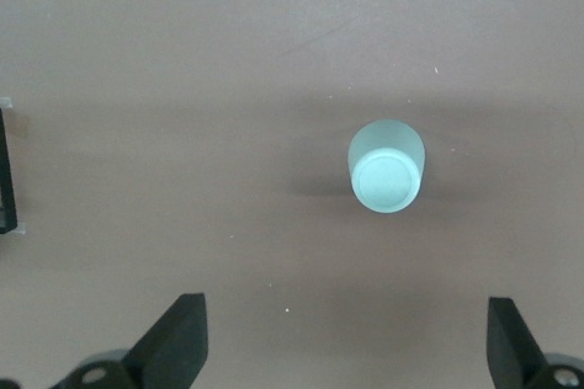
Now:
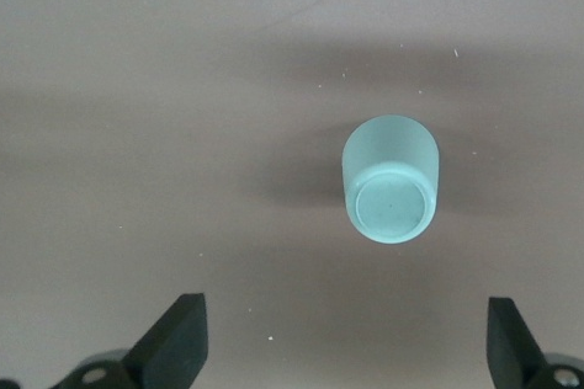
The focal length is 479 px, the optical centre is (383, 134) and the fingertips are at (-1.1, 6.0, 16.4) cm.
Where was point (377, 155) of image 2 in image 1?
[376, 144]
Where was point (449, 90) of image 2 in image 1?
[431, 99]
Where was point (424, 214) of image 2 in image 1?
[411, 189]
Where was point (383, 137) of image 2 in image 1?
[381, 132]
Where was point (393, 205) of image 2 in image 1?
[387, 181]
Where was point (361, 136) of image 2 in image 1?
[363, 133]
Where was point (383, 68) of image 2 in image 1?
[380, 82]
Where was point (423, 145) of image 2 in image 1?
[411, 139]
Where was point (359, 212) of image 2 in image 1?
[361, 187]
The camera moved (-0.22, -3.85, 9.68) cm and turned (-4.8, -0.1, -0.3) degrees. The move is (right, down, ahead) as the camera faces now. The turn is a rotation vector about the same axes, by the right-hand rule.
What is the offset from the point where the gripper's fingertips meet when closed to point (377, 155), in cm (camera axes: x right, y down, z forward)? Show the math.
Match in image 1: (376, 144)
Lens distortion: small
Corrected for the turn = (376, 144) rotated by (4.8, 0.1, 0.3) degrees = (377, 104)
Disparity in y = 104 - 155 = -51 px
Pixels from centre = 104 - 134 = -30 px
Depth = (focal length × move down - pixels from centre × move ahead) / disparity = (479 × (-3.85) - (-30) × 9.68) / (-51) = (-1844.15 - (-290.4)) / (-51) = -1553.75 / (-51) = 30.5 cm
Right of the camera = (x - centre x) × depth / focal length = (377 - 383) × 30.5 / 479 = -0.4 cm
Down from the camera = (y - centre y) × depth / focal length = (155 - 134) × 30.5 / 479 = 1.3 cm
From the fingertips = (right, down, depth) - fingertips = (-0.4, 1.3, 30.5) - (-1.1, 6.0, 16.4) = (0.7, -4.7, 14.1) cm
Is that point where the fingertips would close? no
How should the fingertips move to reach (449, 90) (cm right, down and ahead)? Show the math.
Match in image 1: (431, 99)
Lens distortion: small
Corrected for the turn = (431, 99) rotated by (4.8, 0.1, 0.3) degrees = (433, 59)
Disparity in y = 59 - 90 = -31 px
Pixels from centre = 59 - 134 = -75 px
Depth = (focal length × move down - pixels from centre × move ahead) / disparity = (479 × (-3.85) - (-75) × 9.68) / (-31) = (-1844.15 - (-726)) / (-31) = -1118.15 / (-31) = 36.1 cm
Right of the camera = (x - centre x) × depth / focal length = (449 - 383) × 36.1 / 479 = 5.0 cm
Down from the camera = (y - centre y) × depth / focal length = (90 - 134) × 36.1 / 479 = -3.3 cm
From the fingertips = (right, down, depth) - fingertips = (5.0, -3.3, 36.1) - (-1.1, 6.0, 16.4) = (6.1, -9.3, 19.7) cm
Is that point where the fingertips would close? no
